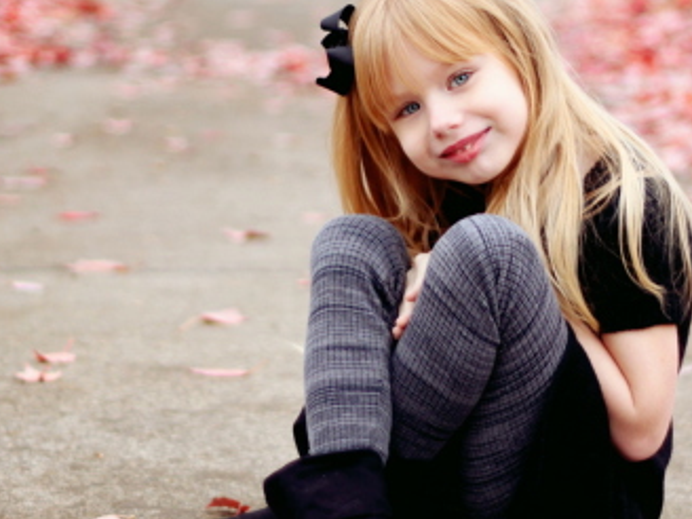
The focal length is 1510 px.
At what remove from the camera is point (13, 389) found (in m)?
3.28

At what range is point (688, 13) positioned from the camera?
25.5 ft

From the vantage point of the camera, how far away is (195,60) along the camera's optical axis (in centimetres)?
703

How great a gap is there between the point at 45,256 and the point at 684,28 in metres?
4.24

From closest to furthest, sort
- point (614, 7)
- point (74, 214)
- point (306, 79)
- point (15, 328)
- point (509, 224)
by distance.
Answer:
point (509, 224), point (15, 328), point (74, 214), point (306, 79), point (614, 7)

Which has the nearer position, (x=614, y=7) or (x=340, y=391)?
(x=340, y=391)

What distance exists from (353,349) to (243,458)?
0.85 metres

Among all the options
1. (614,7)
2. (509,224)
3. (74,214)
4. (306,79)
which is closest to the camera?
(509,224)

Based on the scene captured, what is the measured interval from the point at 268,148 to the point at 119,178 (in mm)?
661

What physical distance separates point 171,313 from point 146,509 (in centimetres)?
116

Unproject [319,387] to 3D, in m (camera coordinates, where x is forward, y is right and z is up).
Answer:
(2.15, -0.04, -0.18)

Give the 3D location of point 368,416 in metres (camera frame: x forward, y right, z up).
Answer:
(2.13, 0.03, -0.22)

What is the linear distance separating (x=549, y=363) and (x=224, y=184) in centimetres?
304

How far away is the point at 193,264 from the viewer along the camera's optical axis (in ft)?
13.9

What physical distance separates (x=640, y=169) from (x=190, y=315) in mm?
1768

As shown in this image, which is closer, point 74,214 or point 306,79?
point 74,214

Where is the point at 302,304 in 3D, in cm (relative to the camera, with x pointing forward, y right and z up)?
(393, -11, -12)

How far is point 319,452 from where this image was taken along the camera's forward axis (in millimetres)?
2125

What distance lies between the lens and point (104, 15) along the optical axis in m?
7.96

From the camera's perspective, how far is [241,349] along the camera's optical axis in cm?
358

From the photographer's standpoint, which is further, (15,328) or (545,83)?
(15,328)

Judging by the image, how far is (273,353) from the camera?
3.57 m

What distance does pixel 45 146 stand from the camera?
553 centimetres
